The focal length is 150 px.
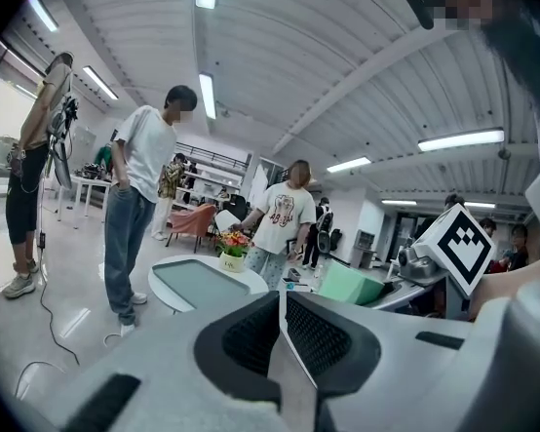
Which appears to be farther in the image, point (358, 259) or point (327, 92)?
point (358, 259)

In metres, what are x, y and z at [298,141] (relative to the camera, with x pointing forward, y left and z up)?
(3.280, -0.663, 1.784)

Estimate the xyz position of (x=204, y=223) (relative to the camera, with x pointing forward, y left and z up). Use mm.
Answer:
(2424, 1120, -128)

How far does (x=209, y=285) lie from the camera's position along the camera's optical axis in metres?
0.504

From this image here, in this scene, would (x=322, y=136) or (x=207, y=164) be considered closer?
(x=322, y=136)

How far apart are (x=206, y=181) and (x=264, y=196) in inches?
108.54

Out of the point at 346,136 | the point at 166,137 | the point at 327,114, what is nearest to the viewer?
the point at 166,137

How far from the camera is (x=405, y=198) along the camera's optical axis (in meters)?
3.519

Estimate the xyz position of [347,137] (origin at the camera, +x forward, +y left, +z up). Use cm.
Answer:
(245.6, -148.1, 156.4)

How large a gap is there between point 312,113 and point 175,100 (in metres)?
2.068

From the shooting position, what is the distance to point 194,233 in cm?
235.4

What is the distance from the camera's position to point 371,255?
4082 mm

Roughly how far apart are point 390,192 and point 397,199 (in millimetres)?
328

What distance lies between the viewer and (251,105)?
2.433 m

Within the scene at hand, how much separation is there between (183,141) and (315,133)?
4118 millimetres

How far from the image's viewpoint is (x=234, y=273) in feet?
2.212

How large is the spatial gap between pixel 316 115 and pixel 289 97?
1.701 feet

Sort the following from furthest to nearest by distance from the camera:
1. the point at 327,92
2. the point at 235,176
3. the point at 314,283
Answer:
1. the point at 235,176
2. the point at 327,92
3. the point at 314,283

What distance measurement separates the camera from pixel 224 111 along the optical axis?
7.849 ft

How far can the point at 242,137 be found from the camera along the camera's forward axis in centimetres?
380.7

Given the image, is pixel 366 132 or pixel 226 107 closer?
pixel 366 132

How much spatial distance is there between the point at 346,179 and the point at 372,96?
318.3cm

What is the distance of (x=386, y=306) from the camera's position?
0.092 m
